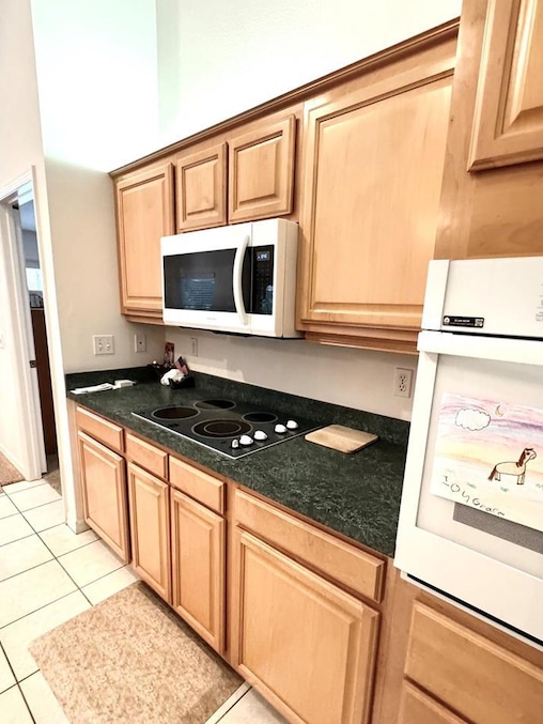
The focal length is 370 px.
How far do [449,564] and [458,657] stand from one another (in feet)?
0.75

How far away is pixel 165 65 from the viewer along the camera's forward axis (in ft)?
7.88

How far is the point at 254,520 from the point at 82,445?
1.44 metres

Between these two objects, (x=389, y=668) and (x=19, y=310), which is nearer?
(x=389, y=668)

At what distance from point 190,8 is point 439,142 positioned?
201cm

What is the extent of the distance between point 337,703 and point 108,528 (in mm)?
1543

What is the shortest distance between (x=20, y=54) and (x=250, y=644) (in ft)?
9.90

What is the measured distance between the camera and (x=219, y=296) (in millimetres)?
1615

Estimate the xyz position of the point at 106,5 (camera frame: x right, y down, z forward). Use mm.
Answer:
(-884, -1923, 2206)

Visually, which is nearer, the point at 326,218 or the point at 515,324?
the point at 515,324

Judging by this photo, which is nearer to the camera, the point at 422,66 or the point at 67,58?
the point at 422,66

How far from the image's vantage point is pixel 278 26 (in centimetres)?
180

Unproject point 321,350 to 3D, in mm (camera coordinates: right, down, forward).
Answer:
(237, -47, 1696)

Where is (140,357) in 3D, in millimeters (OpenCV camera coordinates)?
(-865, -14, 2540)

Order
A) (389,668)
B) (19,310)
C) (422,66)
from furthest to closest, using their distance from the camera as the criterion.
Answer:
(19,310)
(422,66)
(389,668)

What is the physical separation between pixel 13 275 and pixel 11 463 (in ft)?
5.35

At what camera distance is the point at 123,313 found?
241cm

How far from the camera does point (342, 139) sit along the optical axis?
1230mm

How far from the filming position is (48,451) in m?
3.43

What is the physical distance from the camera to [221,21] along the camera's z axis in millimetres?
2051

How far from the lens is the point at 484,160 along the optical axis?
0.66 metres

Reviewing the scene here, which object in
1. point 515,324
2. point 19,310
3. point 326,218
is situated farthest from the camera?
point 19,310

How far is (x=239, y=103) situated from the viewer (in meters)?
2.03
